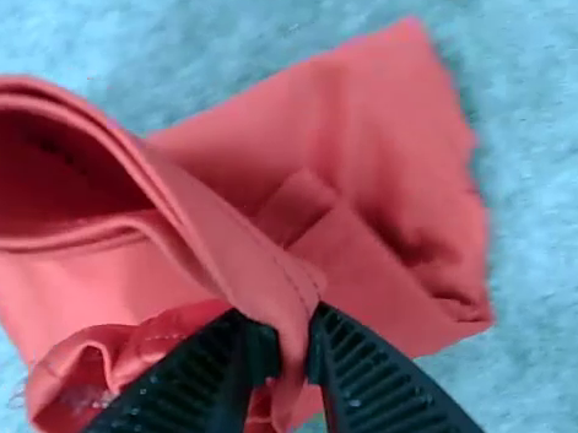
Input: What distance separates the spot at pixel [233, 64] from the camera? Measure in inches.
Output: Looks like 8.5 inches.
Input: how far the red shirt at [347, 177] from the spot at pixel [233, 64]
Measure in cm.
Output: approx 6.1 centimetres
